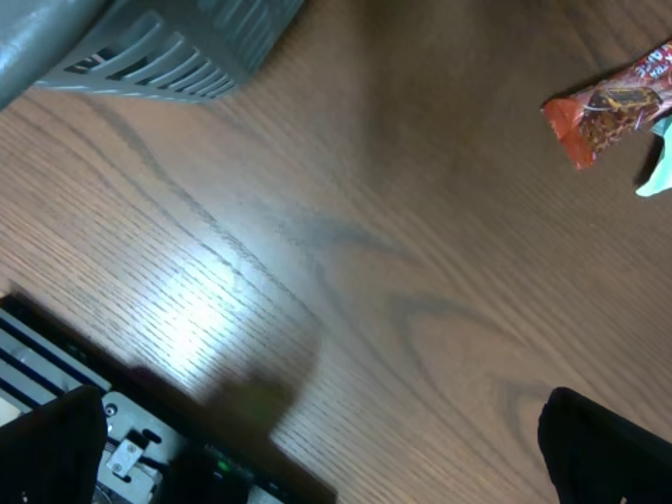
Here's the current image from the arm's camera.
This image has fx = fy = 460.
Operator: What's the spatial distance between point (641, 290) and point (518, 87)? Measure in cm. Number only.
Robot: 17.7
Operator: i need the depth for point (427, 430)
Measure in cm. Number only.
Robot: 35.9
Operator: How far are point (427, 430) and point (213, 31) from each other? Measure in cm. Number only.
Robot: 31.7
